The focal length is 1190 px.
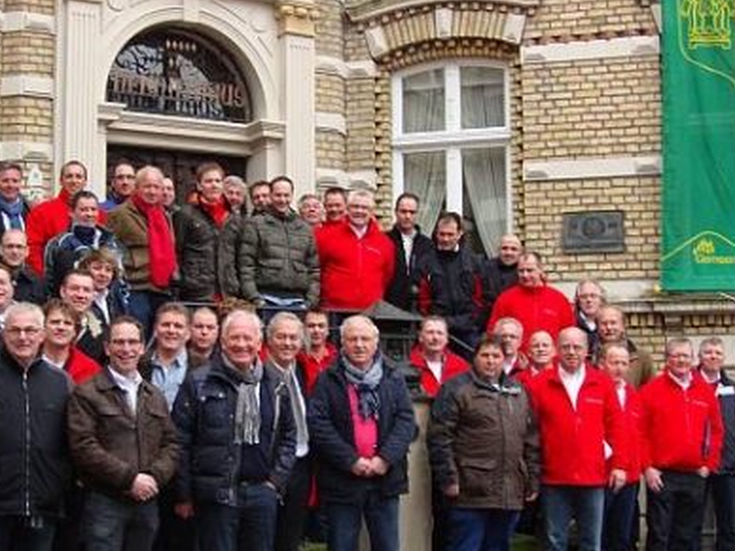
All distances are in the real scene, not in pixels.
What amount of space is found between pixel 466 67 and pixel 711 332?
11.4ft

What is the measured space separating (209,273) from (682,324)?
4614 mm

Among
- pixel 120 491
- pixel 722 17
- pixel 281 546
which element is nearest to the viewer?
pixel 120 491

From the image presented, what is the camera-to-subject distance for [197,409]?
6.05m

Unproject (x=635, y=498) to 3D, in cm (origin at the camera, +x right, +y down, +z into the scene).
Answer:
(183, 154, 826)

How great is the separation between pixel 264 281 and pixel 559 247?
12.3 feet

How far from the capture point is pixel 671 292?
426 inches

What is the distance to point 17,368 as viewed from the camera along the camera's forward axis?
5.61 meters

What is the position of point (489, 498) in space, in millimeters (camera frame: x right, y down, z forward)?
(733, 1349, 7193)

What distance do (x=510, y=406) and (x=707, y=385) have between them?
6.39 ft

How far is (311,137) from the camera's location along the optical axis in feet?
37.5

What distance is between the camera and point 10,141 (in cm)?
1013

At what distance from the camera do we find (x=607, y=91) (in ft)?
37.1

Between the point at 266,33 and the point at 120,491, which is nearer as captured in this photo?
the point at 120,491

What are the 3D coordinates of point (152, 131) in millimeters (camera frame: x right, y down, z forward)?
(-1984, -1325, 10944)

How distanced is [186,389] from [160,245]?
7.42 ft

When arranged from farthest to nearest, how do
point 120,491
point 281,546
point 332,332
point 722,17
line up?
point 722,17 → point 332,332 → point 281,546 → point 120,491

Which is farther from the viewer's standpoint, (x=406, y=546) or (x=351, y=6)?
(x=351, y=6)

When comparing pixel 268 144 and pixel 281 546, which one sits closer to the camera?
pixel 281 546

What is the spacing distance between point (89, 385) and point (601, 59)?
7.17 meters

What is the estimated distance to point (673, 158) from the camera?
432 inches

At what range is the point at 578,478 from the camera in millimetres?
7613

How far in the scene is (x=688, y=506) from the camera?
27.2ft
